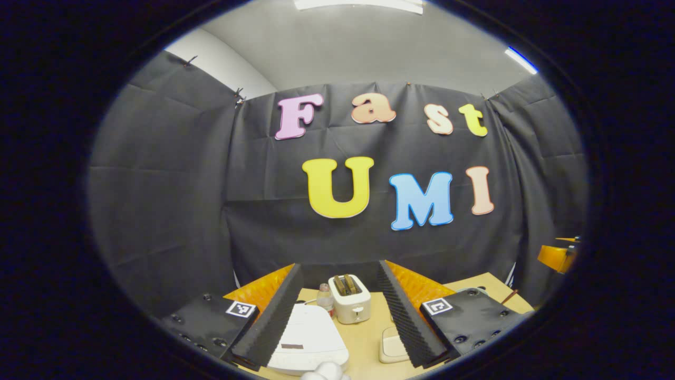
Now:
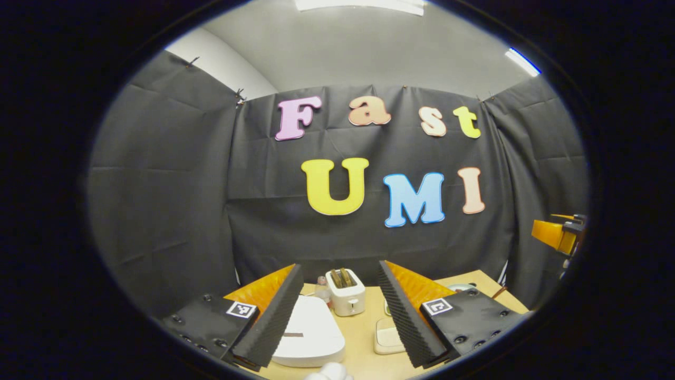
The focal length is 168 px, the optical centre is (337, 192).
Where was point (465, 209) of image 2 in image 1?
[474, 210]
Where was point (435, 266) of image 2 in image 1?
[443, 270]
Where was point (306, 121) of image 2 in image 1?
[307, 119]
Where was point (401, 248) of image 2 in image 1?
[408, 252]
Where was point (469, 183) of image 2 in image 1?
[477, 183]
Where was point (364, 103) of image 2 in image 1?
[367, 100]
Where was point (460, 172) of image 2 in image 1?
[468, 171]
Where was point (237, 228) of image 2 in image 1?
[236, 231]
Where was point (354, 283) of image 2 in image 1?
[359, 290]
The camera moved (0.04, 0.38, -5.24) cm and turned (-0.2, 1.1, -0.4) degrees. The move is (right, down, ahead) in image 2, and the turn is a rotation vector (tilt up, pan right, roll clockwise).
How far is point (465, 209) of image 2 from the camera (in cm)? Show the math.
Match in image 1: (474, 210)
Lens distortion: too large to triangulate
Depth by eye: about 81.8 cm
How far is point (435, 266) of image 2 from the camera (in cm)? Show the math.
Match in image 1: (443, 270)
Lens distortion: too large to triangulate
Depth by eye: about 83.0 cm
